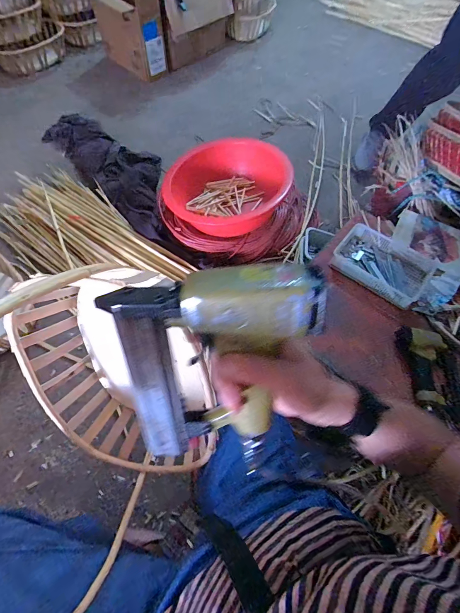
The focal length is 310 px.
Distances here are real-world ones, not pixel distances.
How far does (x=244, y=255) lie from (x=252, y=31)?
1.924m

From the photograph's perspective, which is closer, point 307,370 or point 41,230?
point 307,370

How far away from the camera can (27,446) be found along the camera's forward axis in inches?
33.44

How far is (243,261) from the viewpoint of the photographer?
1.107 meters

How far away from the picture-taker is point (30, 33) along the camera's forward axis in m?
1.725

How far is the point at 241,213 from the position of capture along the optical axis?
3.718 ft

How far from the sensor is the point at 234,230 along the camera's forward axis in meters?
1.094

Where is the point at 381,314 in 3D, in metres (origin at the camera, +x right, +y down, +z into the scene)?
(0.408, 0.023, 0.841)

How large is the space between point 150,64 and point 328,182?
115.7cm

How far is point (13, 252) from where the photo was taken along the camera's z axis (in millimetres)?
1128

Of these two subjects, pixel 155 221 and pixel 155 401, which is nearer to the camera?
pixel 155 401

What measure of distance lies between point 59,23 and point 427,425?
8.485 feet

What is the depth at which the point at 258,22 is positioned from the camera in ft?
6.697

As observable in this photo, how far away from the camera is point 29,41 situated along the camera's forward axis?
1730 millimetres

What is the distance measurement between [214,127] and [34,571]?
6.382 ft

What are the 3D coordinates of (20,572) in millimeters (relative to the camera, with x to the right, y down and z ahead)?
(-286, 363, 425)

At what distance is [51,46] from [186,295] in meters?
2.395

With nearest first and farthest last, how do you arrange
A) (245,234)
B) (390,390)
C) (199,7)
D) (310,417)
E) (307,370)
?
(307,370) → (310,417) → (390,390) → (245,234) → (199,7)

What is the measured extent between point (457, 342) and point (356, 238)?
1.235 feet

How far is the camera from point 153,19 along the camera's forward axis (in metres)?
1.539

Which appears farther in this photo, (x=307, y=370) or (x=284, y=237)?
(x=284, y=237)

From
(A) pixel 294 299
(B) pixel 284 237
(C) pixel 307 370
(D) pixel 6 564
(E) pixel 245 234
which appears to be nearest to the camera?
(A) pixel 294 299

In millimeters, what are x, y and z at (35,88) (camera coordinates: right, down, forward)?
(-986, -1109, 1582)
